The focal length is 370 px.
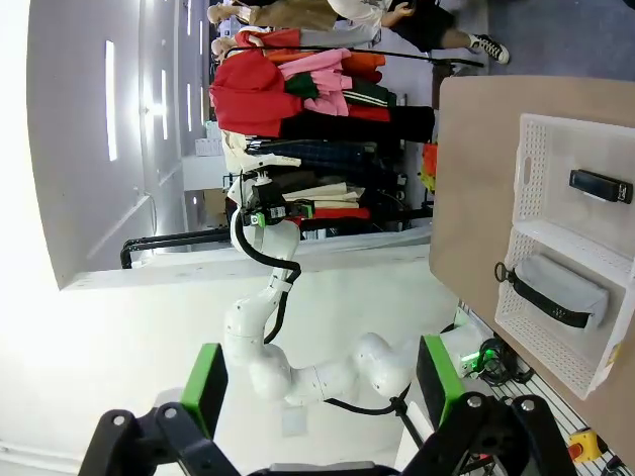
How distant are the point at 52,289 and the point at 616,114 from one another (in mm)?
2455

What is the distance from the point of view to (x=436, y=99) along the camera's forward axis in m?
2.358

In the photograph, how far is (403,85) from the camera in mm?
3019

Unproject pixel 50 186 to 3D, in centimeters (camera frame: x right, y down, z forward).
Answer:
(-153.7, -30.2, 170.6)

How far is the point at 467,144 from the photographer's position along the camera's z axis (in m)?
0.860

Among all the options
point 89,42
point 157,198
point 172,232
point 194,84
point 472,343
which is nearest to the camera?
point 472,343

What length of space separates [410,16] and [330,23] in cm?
136.0

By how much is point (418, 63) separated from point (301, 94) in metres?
1.544

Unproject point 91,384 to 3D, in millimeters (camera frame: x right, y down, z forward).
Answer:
(-1501, 964, 1976)

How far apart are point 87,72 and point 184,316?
1893 mm

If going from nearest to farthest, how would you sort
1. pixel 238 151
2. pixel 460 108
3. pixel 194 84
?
pixel 460 108 < pixel 238 151 < pixel 194 84

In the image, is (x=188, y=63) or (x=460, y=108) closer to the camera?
(x=460, y=108)

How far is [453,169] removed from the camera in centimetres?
93.8

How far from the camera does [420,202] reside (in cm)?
288.7

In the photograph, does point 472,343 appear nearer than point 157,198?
Yes

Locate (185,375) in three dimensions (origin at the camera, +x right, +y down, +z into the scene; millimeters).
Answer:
(-825, 855, 2082)

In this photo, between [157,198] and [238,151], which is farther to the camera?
[157,198]

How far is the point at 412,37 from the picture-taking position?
5.644 feet

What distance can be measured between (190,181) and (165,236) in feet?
14.178

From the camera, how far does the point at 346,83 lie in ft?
5.714

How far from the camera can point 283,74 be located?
168.9cm

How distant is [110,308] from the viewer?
72.87 inches

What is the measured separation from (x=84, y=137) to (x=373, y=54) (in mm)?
2010
